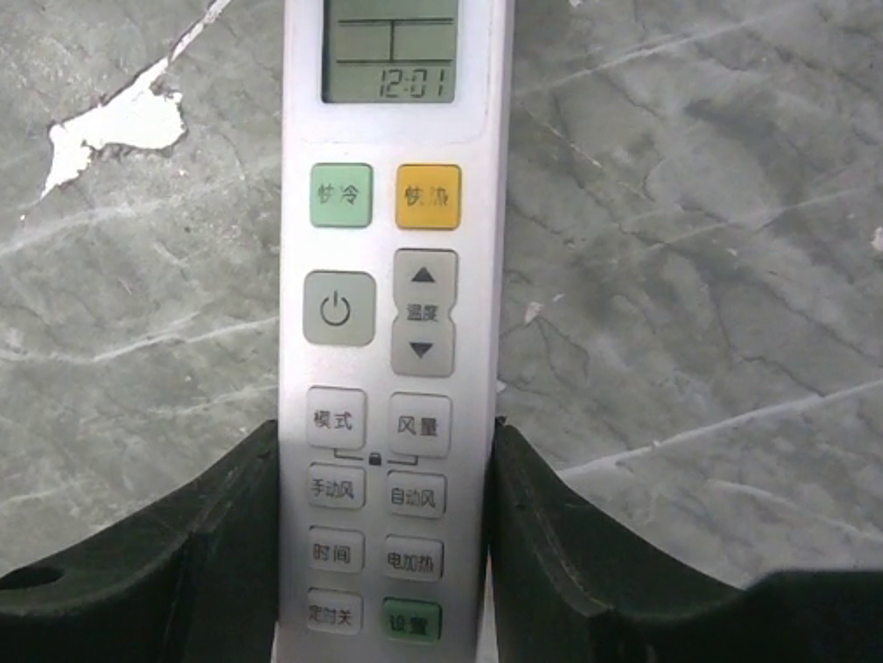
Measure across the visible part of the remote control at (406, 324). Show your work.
True size ≈ 3.5 cm
Edge pixels: (280, 319), (497, 328)
Apparent size = sqrt((497 - 280)^2 + (328 - 319)^2) = 217 px
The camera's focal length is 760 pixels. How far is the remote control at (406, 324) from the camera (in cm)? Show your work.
Distance from the camera = focal length * true size / apparent size = 760 * 3.5 / 217 = 12.3 cm
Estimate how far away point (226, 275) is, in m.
0.16
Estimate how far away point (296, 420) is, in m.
0.13
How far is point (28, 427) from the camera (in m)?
0.17
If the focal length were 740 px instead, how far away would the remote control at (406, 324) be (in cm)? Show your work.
Distance from the camera = focal length * true size / apparent size = 740 * 3.5 / 217 = 11.9 cm
